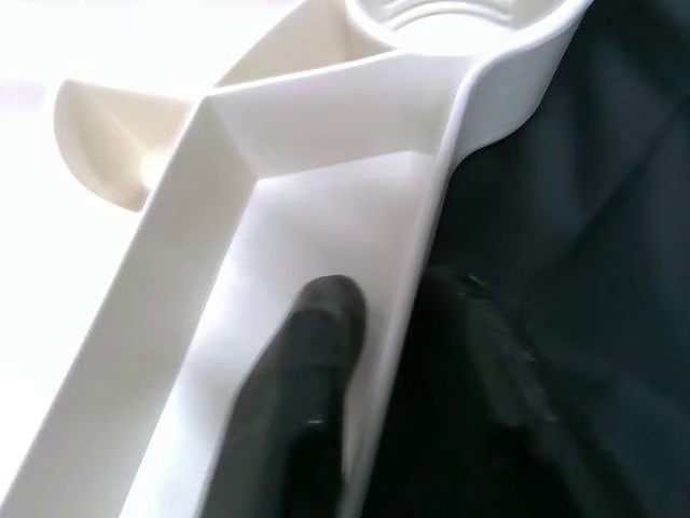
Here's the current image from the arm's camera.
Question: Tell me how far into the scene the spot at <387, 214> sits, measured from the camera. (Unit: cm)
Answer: 11.9 cm

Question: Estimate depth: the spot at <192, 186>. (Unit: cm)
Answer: 11.1 cm

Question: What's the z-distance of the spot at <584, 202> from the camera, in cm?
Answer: 11.2 cm

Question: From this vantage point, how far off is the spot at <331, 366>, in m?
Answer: 0.064 m

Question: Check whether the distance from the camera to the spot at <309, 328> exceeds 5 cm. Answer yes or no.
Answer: yes

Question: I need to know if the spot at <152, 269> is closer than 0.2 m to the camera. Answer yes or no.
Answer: yes

